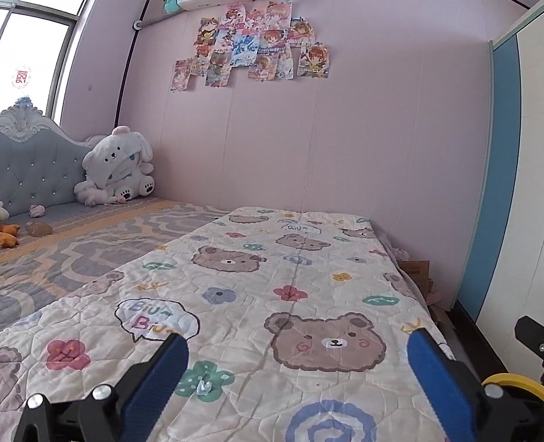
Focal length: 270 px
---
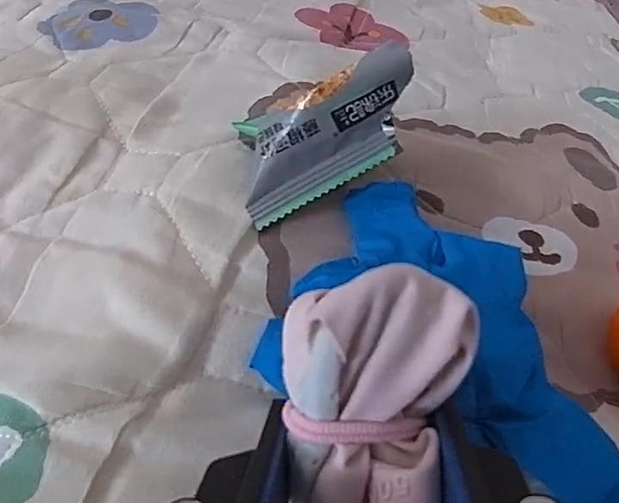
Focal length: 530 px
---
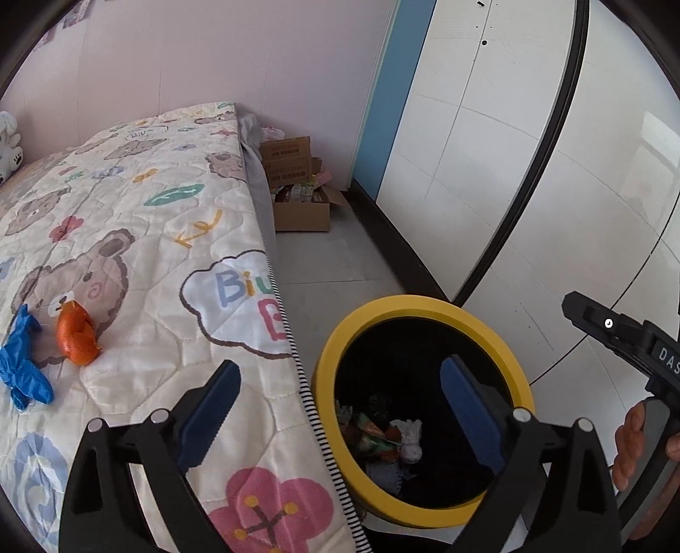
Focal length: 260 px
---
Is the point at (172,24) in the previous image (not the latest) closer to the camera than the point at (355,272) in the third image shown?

yes

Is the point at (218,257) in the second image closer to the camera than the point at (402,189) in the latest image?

yes

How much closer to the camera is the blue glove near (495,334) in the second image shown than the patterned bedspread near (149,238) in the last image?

0.12m

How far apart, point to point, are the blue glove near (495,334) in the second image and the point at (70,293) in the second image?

approximately 0.14m

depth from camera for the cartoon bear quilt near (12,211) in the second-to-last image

approximately 0.19m

